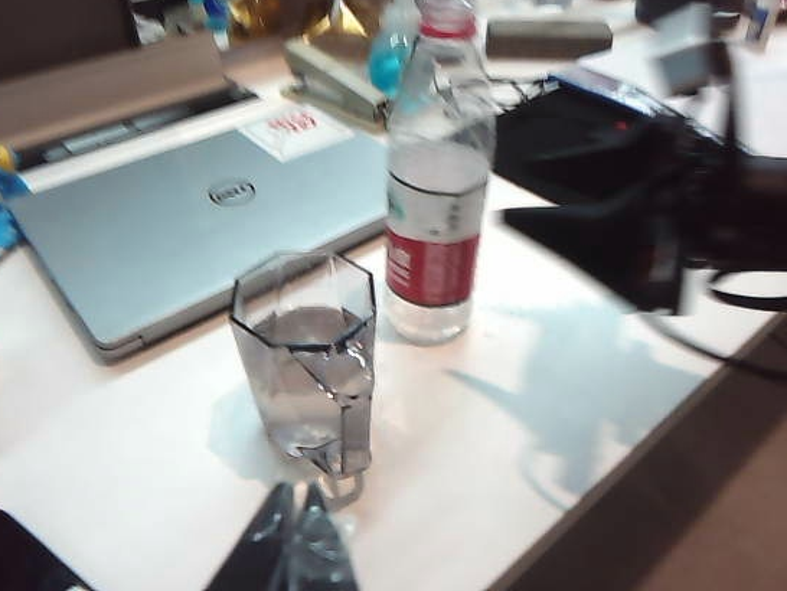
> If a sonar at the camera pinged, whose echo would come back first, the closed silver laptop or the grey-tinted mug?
the grey-tinted mug
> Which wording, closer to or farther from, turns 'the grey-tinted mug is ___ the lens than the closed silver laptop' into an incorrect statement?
farther from
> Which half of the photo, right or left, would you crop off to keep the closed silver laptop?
right
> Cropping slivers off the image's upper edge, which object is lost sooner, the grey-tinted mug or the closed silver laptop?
the closed silver laptop
